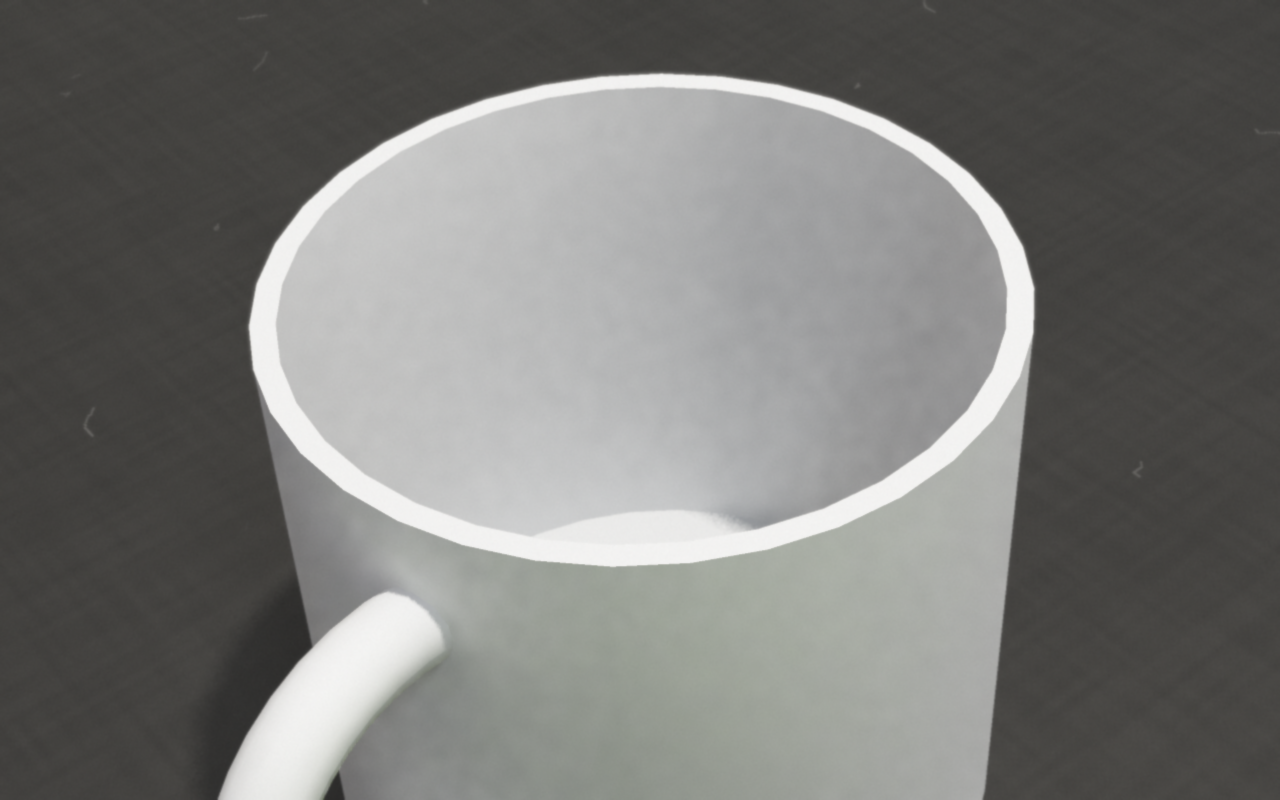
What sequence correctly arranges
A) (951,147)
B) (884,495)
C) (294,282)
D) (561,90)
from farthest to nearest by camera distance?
(951,147), (561,90), (294,282), (884,495)

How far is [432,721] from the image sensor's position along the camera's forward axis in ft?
0.788

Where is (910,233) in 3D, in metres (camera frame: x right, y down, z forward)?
(0.035, -0.022, 0.273)

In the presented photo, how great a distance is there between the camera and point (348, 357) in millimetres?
276

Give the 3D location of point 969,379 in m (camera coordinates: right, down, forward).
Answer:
(0.042, -0.003, 0.270)

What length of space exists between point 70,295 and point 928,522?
211mm

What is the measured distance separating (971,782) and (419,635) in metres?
0.088

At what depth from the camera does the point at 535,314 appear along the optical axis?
300 mm

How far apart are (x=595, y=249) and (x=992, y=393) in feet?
0.269

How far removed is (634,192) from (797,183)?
23 millimetres

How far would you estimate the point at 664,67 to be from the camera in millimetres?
434

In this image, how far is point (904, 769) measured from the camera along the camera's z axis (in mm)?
251

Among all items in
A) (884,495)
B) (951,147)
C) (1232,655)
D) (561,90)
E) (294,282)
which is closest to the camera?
(884,495)

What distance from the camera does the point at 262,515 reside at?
13.35 inches

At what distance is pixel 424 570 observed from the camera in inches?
8.75

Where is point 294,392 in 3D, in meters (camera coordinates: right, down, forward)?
(-0.042, -0.001, 0.255)

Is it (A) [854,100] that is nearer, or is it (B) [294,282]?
(B) [294,282]

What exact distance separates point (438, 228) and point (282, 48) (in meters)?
0.179

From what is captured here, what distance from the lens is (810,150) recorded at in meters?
0.278

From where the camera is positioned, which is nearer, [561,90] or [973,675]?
[973,675]

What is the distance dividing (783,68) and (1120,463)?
0.130m

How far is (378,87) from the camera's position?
1.421 ft

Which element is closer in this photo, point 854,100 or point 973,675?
point 973,675
